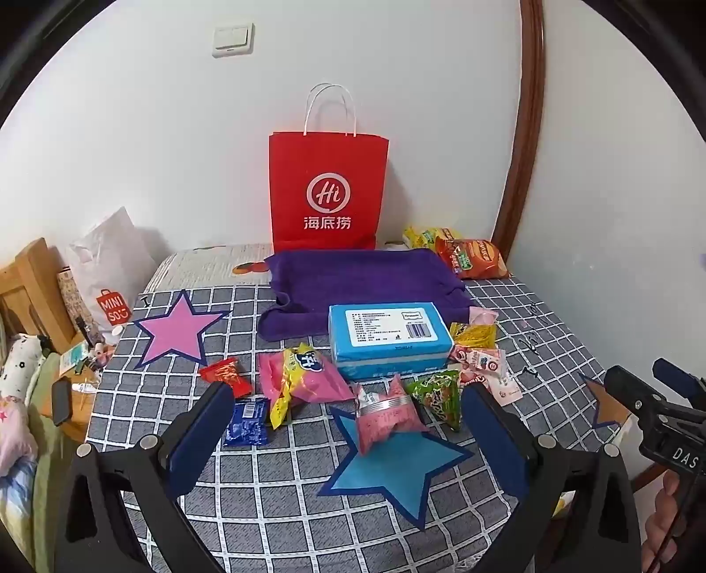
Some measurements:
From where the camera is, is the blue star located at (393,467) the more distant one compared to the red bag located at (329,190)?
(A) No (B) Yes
(A)
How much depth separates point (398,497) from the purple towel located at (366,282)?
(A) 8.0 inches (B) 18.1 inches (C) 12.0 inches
(C)
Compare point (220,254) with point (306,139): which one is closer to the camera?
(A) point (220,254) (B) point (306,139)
(B)
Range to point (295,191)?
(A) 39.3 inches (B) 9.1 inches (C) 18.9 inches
(C)
